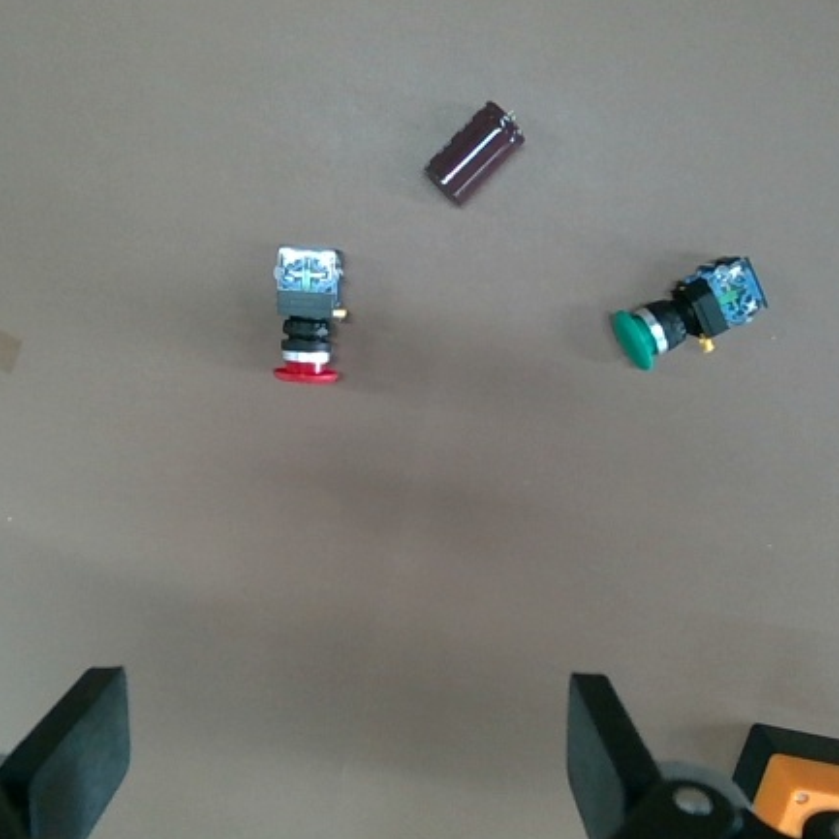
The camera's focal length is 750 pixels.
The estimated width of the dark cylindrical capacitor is 2.7 cm.
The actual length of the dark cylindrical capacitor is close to 5.3 cm.
